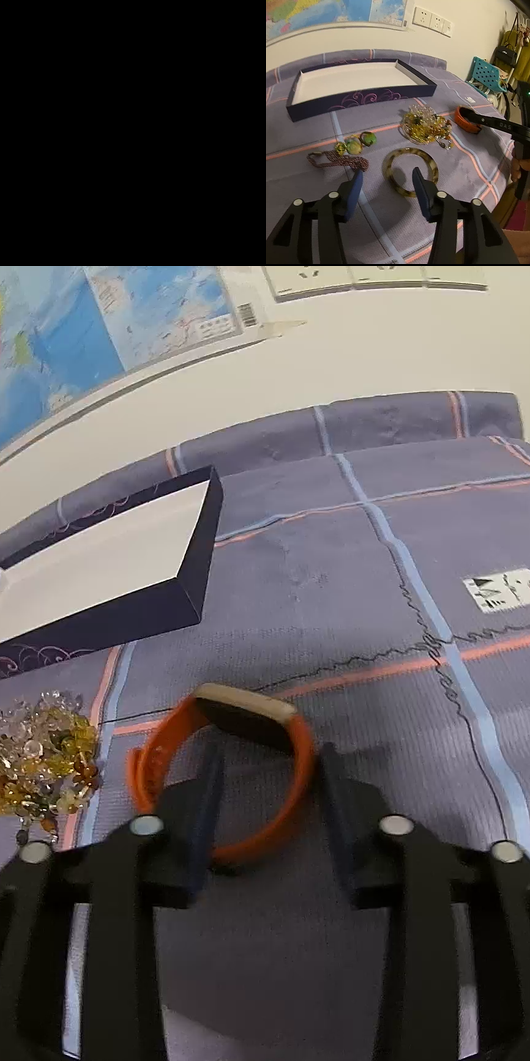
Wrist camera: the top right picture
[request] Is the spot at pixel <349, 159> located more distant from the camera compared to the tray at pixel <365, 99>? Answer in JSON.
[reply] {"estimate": false}
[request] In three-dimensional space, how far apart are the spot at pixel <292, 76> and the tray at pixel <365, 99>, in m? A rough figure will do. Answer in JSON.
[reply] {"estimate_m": 0.31}
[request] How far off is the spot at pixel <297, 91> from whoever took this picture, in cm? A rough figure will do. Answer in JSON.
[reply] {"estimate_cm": 19}
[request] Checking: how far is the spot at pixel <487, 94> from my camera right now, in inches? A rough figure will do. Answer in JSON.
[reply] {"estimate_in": 27}
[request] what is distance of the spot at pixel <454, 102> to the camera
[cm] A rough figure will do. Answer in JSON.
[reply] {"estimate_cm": 29}
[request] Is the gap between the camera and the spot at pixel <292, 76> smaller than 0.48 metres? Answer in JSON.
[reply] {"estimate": true}
